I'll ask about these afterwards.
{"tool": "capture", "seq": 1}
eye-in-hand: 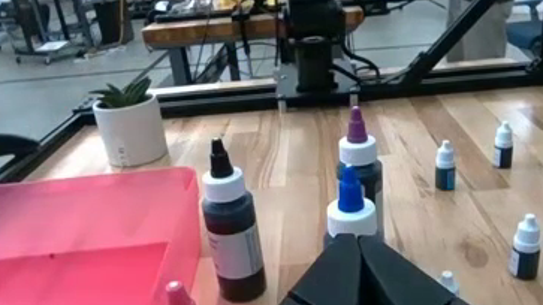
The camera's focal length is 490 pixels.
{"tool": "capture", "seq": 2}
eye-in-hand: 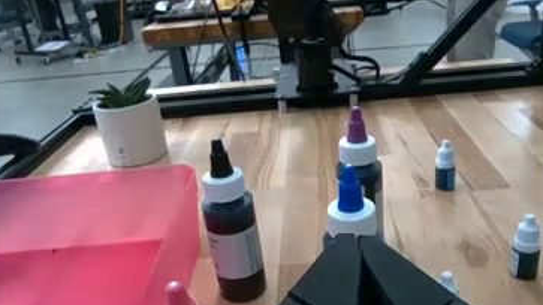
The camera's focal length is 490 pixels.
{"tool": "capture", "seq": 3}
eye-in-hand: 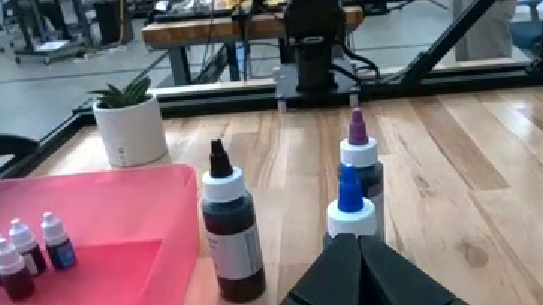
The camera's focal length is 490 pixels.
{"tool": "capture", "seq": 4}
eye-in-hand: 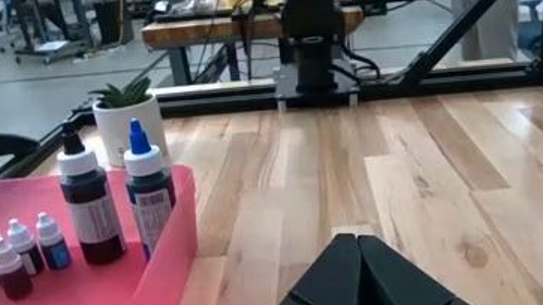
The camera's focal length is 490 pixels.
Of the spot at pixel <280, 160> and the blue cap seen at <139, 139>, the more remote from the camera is the spot at pixel <280, 160>.
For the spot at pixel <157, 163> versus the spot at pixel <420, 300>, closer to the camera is the spot at pixel <420, 300>.
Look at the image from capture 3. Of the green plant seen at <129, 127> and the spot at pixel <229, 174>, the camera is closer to the spot at pixel <229, 174>.
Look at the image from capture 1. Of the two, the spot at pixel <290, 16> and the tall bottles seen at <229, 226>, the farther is the spot at pixel <290, 16>.
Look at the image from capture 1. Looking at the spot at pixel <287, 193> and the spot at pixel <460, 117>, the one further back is the spot at pixel <460, 117>.
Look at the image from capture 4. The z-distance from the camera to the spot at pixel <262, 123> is 0.72 m.
